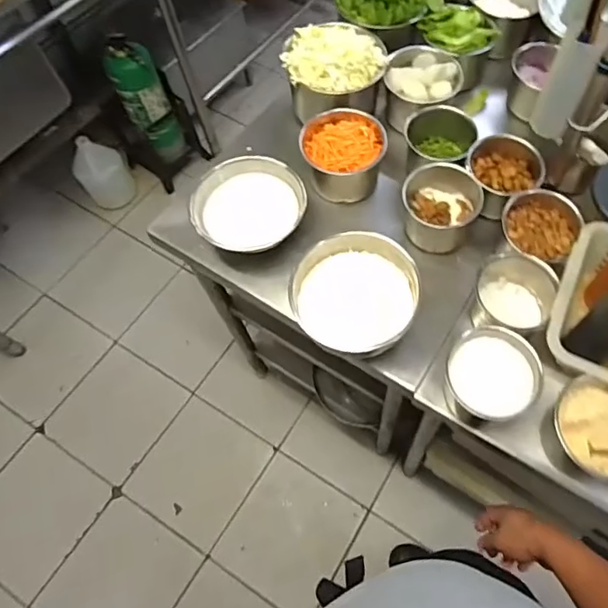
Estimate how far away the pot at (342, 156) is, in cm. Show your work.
Edge pixels: (342, 108), (342, 204)
Real size ≈ 16.3 cm
Apparent size = 204 − 108 = 96 px
Focal length ≈ 520 px
Distance = focal length × real size ÷ apparent size = 520 × 16.3 ÷ 96 = 88.3 cm
